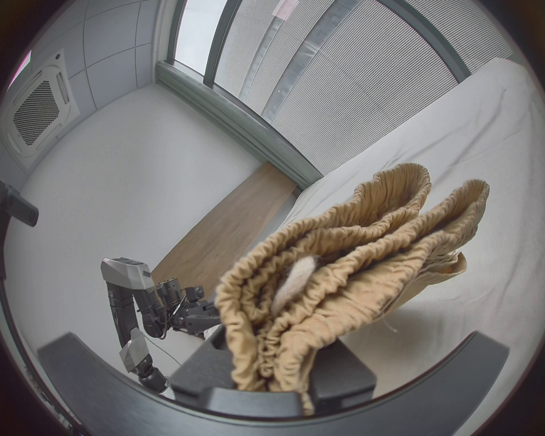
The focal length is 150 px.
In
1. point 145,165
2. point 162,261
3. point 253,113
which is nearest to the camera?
point 162,261

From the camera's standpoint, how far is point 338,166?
1.16 meters

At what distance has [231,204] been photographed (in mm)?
1125

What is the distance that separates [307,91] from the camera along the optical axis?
0.87 m

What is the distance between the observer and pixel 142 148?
3.125 ft

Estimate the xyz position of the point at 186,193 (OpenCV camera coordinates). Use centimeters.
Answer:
(-67.8, -20.2, 105.9)

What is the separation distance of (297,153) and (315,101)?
1.512 feet

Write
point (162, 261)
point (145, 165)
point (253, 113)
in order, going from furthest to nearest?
point (253, 113), point (145, 165), point (162, 261)

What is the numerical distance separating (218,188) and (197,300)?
1.06m

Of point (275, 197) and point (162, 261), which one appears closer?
point (162, 261)

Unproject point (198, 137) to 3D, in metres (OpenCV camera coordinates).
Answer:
(-0.719, -0.795, 1.230)

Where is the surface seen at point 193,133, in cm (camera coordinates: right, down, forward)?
(-77.2, -83.7, 121.5)

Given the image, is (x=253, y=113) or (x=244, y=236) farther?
(x=253, y=113)

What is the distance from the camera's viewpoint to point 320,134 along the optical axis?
3.512 ft

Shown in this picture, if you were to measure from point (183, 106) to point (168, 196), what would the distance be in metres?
1.12

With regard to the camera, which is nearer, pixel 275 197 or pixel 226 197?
pixel 226 197

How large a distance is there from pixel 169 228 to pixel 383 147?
143.4 cm

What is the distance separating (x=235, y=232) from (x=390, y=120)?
4.412 feet

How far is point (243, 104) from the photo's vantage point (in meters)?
1.22

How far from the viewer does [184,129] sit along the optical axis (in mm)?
1178

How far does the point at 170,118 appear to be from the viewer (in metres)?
1.13

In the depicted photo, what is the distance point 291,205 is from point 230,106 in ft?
3.60

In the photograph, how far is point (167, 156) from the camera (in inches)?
41.36
